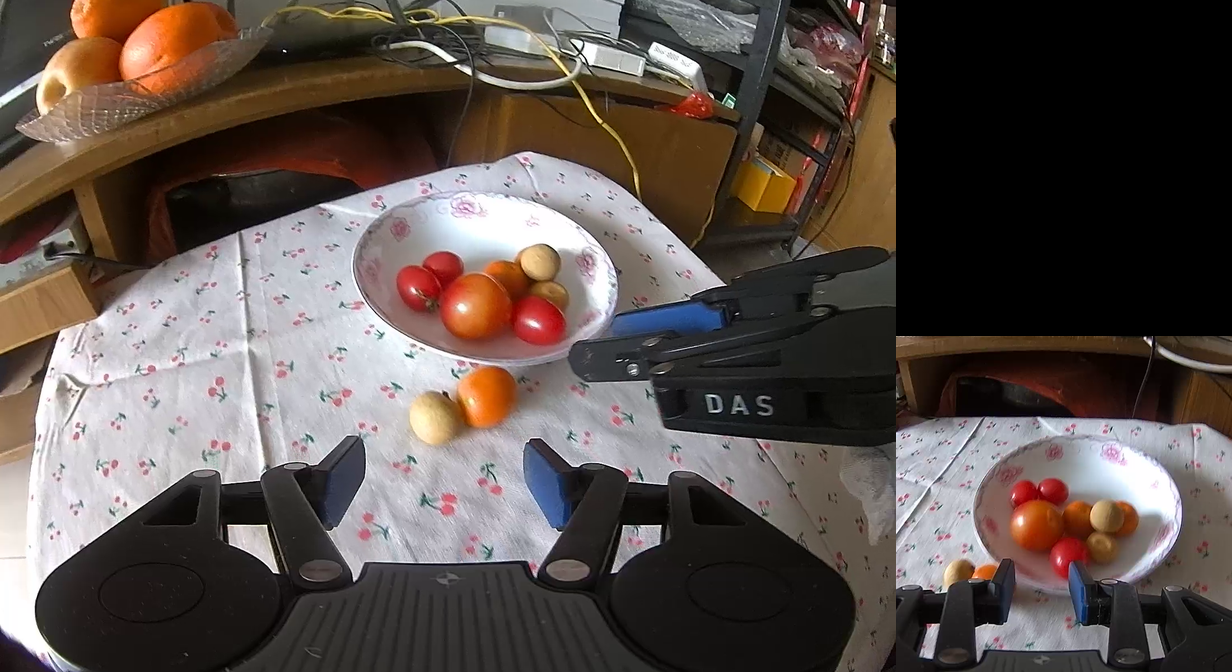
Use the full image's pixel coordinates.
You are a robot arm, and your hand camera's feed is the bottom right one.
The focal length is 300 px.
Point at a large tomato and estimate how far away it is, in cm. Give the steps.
Pixel: (1037, 525)
Opposite edges: (1010, 526), (1064, 526)
Apparent span = 1064 − 1010 = 54 px
Actual span ≈ 4.1 cm
Depth = focal length × actual span ÷ apparent span = 300 × 4.1 ÷ 54 = 22.8 cm
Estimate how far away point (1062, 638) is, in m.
0.196
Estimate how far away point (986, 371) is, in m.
0.427
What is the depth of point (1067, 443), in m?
0.307
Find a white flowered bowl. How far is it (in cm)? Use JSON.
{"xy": [1079, 443], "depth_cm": 30.6}
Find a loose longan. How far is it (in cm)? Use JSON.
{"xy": [957, 571], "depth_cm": 21.6}
